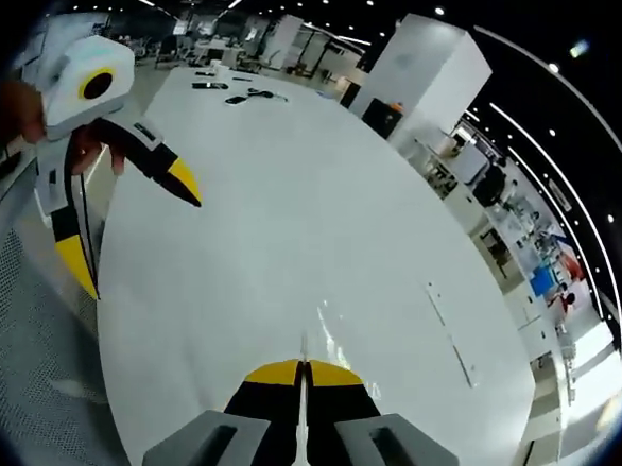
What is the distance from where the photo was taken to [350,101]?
2.840 metres

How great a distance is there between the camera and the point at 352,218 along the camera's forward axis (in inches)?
19.41

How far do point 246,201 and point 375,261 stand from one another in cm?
26.9

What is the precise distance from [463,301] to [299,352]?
49.5cm

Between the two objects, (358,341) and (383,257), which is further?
(383,257)

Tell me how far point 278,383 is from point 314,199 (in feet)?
1.400

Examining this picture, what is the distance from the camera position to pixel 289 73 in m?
4.892

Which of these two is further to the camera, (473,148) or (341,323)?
(473,148)

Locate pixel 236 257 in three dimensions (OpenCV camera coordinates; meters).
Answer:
(-0.106, 0.034, 0.304)

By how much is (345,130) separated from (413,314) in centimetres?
87.3

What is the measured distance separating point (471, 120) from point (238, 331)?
6330 millimetres

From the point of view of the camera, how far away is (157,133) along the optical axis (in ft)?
0.500

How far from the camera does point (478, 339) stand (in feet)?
1.388

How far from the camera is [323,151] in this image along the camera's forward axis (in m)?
0.673

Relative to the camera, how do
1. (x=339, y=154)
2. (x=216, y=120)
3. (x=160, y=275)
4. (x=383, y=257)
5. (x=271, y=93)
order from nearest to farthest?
(x=160, y=275) → (x=383, y=257) → (x=216, y=120) → (x=339, y=154) → (x=271, y=93)

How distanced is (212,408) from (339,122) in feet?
3.822

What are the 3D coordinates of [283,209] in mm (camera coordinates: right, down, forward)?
(-50, -44, 414)

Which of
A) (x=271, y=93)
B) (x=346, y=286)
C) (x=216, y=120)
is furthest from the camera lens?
(x=271, y=93)

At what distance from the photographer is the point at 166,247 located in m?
0.261

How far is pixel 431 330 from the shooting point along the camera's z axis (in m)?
0.372

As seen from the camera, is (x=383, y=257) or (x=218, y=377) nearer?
(x=218, y=377)

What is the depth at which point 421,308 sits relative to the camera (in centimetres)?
40.1

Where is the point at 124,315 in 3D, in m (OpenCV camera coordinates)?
(-0.215, 0.090, 0.179)
